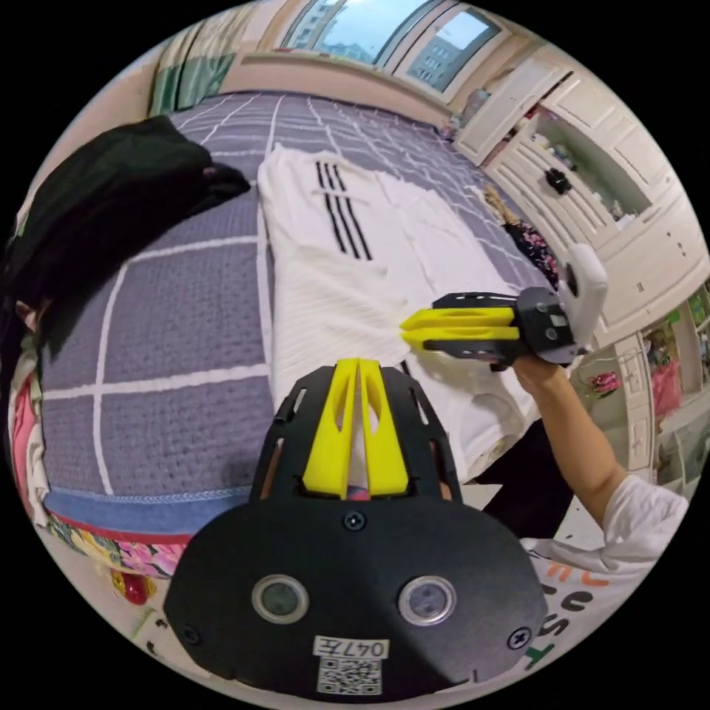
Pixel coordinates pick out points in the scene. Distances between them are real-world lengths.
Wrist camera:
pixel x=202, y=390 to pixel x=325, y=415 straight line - 12.0 centimetres
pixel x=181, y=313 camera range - 14.5 centimetres
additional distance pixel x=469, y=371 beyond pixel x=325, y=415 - 16.5 centimetres
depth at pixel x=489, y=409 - 24.6 centimetres
